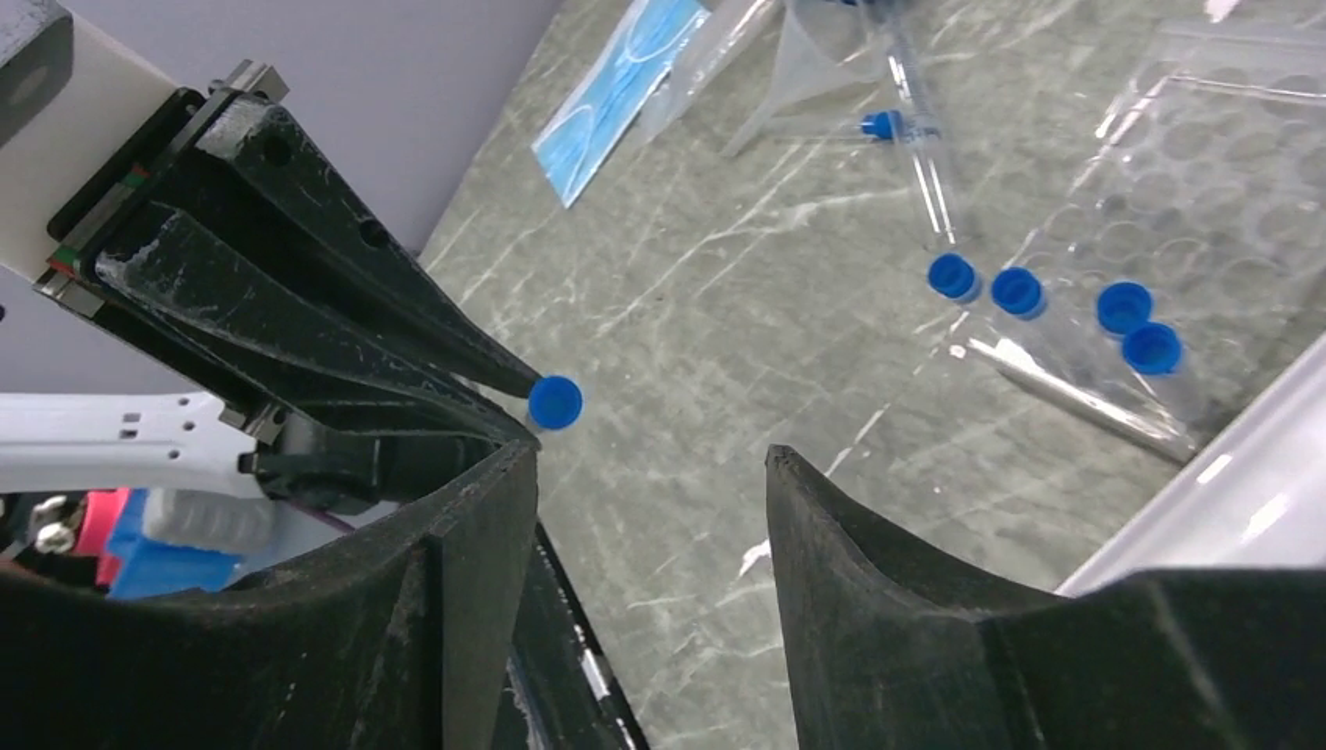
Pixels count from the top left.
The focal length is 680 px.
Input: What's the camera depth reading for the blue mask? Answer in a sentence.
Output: The blue mask has a depth from the camera of 54.3 cm.
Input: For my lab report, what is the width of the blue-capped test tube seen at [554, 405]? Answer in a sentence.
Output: The breadth of the blue-capped test tube seen at [554, 405] is about 1.3 cm.
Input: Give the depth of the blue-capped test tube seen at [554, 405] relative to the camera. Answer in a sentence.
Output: By my estimate, the blue-capped test tube seen at [554, 405] is 16.4 cm from the camera.
